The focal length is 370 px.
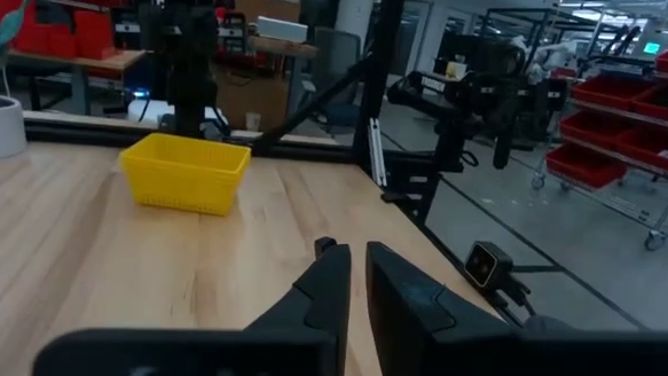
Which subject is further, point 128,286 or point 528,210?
point 528,210

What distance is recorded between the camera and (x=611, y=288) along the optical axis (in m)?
2.068

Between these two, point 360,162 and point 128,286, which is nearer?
point 128,286

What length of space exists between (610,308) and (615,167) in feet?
5.491

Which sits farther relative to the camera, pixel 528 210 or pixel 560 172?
pixel 560 172

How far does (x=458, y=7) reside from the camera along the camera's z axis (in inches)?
166.64

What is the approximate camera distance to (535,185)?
139.66 inches

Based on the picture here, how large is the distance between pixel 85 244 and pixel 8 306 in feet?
0.338

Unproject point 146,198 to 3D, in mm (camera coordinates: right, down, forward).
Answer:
(-255, 15, 497)

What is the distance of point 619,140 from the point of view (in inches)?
113.51

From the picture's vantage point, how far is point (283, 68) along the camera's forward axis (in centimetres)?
249.3

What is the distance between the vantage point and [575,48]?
12.395 ft

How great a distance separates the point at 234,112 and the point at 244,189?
1.958m

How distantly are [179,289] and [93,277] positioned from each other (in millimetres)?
82

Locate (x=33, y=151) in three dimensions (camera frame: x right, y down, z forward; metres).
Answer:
(-0.488, -0.059, 0.592)

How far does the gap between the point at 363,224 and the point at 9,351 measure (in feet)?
1.391

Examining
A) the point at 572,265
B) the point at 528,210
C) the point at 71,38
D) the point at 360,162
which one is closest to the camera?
the point at 360,162

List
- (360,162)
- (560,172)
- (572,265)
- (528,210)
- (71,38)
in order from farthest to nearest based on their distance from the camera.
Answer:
(560,172), (528,210), (572,265), (71,38), (360,162)

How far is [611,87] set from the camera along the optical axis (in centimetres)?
297.9

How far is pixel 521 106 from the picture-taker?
68.8 cm

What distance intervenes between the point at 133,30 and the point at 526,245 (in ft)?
8.123

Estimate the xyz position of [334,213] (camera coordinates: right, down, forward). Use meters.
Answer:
(0.000, 0.041, 0.586)

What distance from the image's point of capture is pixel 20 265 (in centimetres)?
34.8
